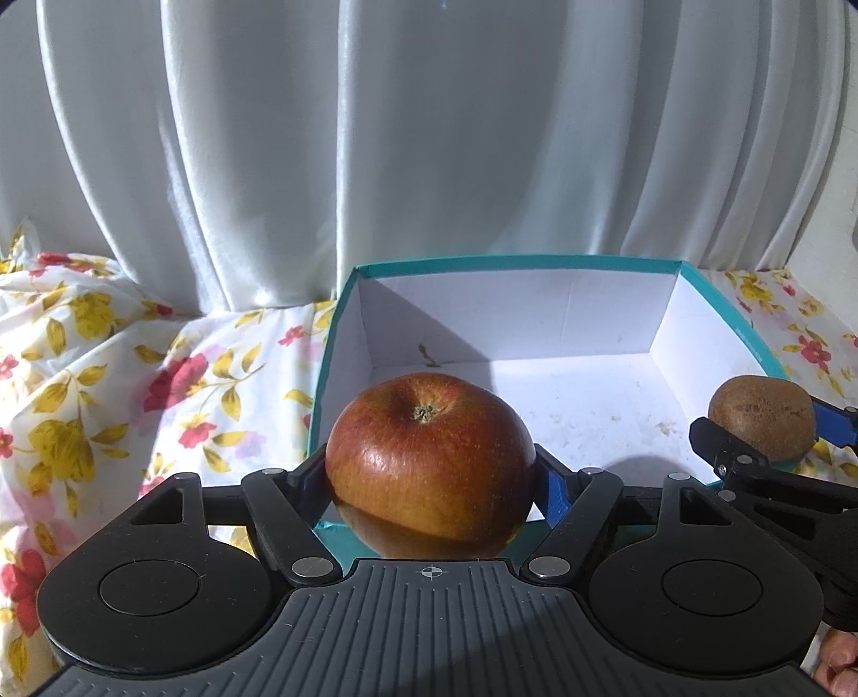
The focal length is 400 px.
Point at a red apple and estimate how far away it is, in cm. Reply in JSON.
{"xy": [430, 458], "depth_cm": 9.9}
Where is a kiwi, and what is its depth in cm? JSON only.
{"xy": [770, 412], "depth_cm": 13.2}
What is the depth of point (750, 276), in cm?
49.2
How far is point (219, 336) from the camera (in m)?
0.42
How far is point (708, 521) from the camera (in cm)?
7.0
